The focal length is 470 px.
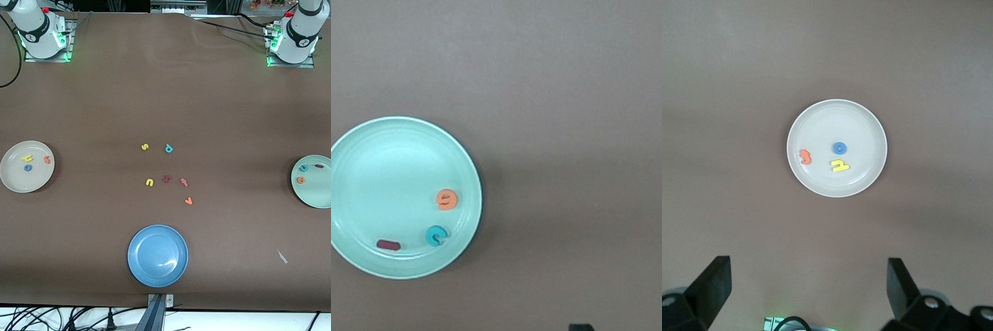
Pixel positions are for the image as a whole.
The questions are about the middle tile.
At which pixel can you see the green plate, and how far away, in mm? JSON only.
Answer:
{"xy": [374, 190], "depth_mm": 567}

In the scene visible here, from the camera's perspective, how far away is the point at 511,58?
0.552m

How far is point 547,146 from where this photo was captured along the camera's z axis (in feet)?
1.876

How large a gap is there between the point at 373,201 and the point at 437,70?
0.587ft

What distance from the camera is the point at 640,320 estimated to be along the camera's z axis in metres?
0.614

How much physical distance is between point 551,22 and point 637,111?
14.7 centimetres

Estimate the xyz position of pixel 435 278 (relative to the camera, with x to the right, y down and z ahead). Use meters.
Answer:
(-0.079, 0.144, 0.593)

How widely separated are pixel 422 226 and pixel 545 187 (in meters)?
0.161

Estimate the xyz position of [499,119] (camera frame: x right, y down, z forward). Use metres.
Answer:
(0.002, -0.055, 0.564)

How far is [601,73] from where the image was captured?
1.839 feet

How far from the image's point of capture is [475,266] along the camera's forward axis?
593 mm

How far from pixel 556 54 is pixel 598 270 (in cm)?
27.3

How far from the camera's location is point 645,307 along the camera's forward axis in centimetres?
61.1

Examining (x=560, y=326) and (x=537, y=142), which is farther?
(x=560, y=326)

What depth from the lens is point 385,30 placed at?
0.540 metres

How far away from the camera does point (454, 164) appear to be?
22.06 inches

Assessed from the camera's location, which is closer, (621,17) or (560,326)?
(621,17)
